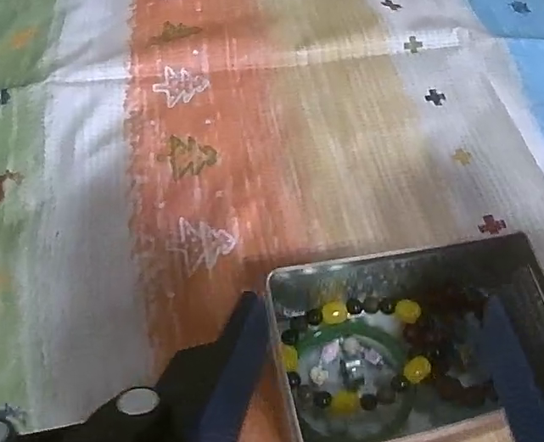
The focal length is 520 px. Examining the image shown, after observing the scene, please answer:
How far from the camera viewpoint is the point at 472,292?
0.954 ft

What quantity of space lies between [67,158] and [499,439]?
326mm

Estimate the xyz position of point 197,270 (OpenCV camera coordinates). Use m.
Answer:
(-0.044, 0.029, 0.306)

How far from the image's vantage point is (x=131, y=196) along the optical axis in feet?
1.085

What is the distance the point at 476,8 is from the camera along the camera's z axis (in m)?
0.441

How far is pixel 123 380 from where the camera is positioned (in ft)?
0.880

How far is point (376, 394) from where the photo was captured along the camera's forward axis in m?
0.266

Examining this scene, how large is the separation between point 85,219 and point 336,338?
0.564 feet

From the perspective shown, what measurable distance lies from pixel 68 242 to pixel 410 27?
32.4 centimetres

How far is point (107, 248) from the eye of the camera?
310 millimetres

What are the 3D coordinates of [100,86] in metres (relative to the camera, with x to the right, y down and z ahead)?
(-0.134, -0.098, 0.376)

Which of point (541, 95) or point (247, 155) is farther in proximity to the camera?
point (541, 95)

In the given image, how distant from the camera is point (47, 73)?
383 mm

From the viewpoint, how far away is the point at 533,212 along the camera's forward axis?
33.0 centimetres

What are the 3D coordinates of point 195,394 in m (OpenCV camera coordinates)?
(-0.015, 0.032, 0.094)

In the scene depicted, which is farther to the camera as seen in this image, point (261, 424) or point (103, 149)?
point (103, 149)

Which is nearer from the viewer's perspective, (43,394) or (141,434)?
(141,434)

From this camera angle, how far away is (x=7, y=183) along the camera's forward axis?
33.5 centimetres

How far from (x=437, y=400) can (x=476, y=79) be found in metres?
0.263

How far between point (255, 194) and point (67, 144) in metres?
0.141

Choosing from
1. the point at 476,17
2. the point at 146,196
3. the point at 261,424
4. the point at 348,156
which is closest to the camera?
the point at 261,424

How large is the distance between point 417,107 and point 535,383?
0.321 meters

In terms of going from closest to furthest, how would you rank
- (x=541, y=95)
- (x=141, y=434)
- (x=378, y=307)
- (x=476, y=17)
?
(x=141, y=434), (x=378, y=307), (x=541, y=95), (x=476, y=17)
